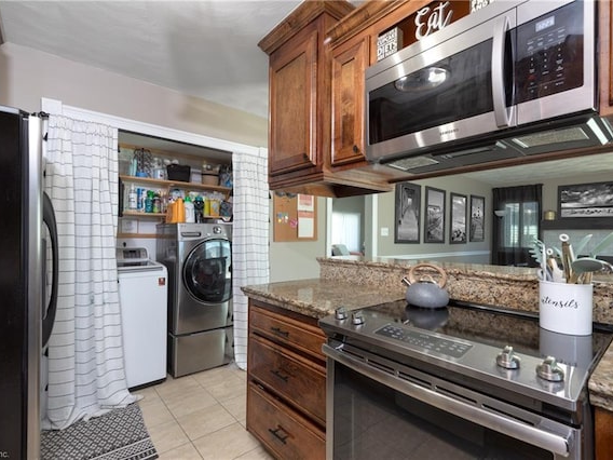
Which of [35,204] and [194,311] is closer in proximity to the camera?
[35,204]

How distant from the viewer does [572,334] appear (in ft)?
3.18

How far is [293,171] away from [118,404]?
85.3 inches

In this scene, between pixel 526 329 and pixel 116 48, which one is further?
pixel 116 48

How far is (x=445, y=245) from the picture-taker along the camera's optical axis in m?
4.73

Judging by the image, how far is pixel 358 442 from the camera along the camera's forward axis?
46.1 inches

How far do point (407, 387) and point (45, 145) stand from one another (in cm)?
265

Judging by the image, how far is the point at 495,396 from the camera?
761 millimetres

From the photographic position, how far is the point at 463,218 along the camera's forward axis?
14.7 feet

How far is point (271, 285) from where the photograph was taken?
198 centimetres

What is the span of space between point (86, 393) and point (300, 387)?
1829 millimetres

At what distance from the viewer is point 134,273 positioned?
104 inches

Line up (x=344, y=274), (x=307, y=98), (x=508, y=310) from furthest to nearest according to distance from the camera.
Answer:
(x=344, y=274) > (x=307, y=98) > (x=508, y=310)

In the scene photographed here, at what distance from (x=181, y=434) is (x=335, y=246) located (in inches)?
107

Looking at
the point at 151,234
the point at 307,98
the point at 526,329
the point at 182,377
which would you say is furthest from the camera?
the point at 151,234

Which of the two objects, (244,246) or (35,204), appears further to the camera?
(244,246)

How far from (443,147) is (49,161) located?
2.49 meters

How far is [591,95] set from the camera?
0.84m

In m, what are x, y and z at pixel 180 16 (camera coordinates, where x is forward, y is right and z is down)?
(1.85, -0.73, -1.24)

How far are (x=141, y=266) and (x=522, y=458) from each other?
2.91 m

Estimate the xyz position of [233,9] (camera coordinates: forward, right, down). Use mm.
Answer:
(1768, -404, -1233)

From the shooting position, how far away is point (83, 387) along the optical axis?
2.31m

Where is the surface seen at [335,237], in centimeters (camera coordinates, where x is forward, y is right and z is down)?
(499, 46, 11)
